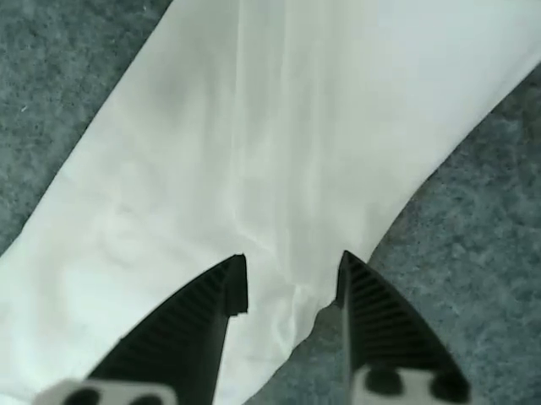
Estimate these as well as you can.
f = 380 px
Measured from the camera, the white shirt near (279, 143) is 16.6 centimeters away.
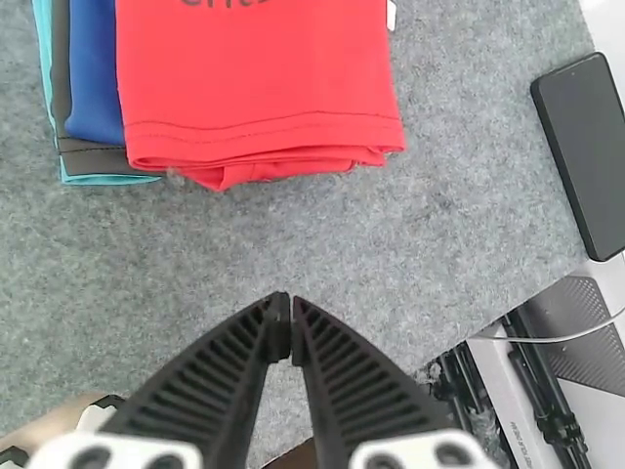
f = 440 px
Measured from the camera, the black phone near (587, 147) is 36.9 centimeters away.
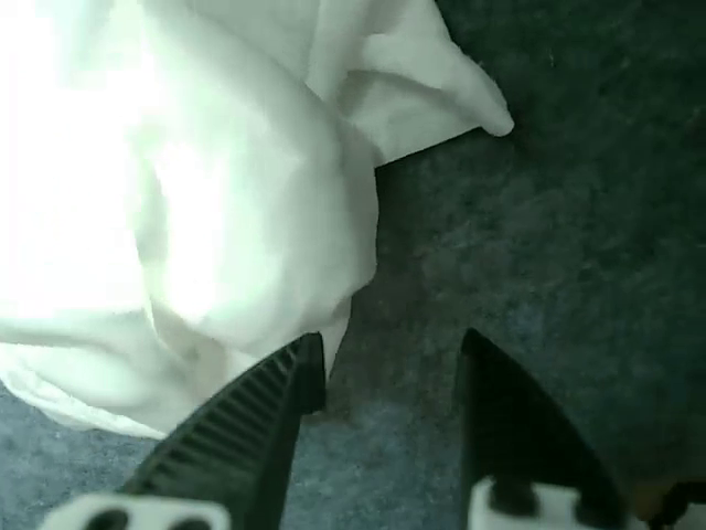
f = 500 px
Measured from the camera, the crumpled white shirt near (188, 199) is 12.8 centimeters away.
